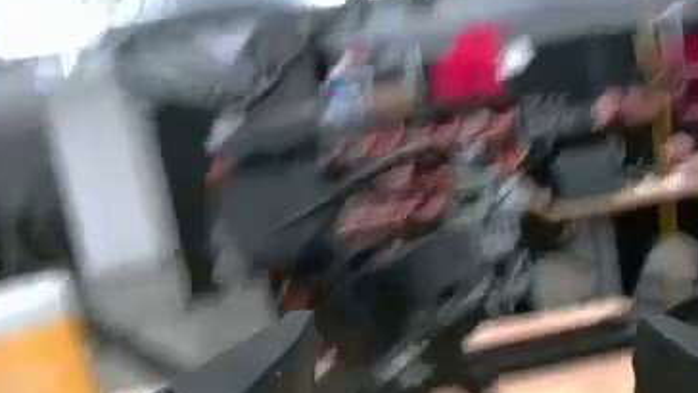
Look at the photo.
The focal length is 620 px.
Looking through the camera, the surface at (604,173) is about 219 cm away.
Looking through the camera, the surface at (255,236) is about 35 cm away.
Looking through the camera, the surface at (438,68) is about 234 cm away.
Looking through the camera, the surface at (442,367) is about 41 cm away.
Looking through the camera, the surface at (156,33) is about 447 cm away.
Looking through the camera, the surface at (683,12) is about 444 cm away.
